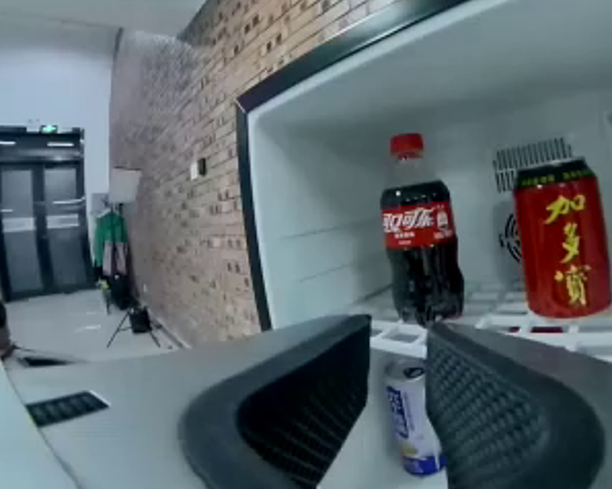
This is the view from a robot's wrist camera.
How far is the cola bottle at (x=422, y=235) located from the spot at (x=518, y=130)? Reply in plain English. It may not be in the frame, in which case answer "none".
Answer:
My estimate is 17.4 cm.
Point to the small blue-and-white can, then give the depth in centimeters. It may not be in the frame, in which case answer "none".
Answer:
(x=411, y=416), 29.7 cm
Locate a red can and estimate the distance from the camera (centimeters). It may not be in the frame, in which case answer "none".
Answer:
(x=561, y=239), 15.3 cm
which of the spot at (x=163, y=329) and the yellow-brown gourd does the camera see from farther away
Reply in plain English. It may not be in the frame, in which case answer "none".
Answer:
none
